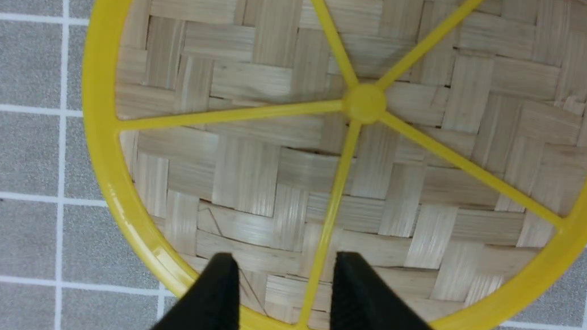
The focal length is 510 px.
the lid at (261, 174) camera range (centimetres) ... 20
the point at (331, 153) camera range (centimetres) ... 20
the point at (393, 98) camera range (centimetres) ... 19
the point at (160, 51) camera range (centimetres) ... 19
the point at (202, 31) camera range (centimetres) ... 19
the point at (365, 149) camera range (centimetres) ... 20
